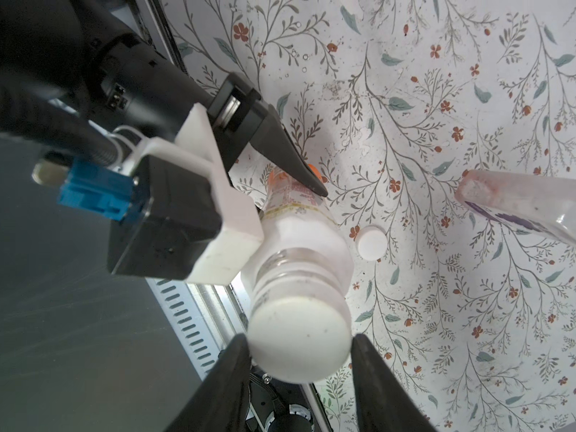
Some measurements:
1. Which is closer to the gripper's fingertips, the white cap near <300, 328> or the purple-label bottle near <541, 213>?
The white cap
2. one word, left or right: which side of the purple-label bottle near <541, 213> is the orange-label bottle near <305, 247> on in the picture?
Left
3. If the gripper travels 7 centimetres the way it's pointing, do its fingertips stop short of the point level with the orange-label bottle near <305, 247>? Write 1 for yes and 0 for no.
0
